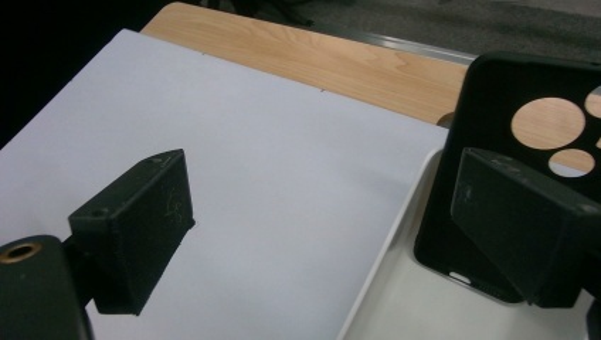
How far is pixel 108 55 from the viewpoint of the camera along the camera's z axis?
20.26 inches

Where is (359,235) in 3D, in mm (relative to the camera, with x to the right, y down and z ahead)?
(53, 57, 270)

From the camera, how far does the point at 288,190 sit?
1.012 ft

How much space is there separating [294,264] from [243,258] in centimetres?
5.0

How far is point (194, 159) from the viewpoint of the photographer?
35.9cm

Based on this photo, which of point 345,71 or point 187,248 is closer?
point 187,248

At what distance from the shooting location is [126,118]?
426 mm

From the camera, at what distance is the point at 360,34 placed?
51.62 inches

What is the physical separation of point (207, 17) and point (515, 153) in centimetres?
50.9

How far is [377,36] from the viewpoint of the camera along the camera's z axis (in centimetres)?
128.8

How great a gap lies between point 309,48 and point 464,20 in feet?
3.66

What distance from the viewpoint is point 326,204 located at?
0.954ft

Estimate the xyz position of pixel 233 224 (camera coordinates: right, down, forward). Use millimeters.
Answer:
(-66, 54, 308)

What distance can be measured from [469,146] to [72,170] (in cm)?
46.2

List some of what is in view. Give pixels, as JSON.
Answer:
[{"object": "black phone case", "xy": [523, 142]}]

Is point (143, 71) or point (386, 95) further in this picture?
point (143, 71)

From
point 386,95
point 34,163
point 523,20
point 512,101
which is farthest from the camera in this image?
point 523,20

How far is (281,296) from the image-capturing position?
264 mm
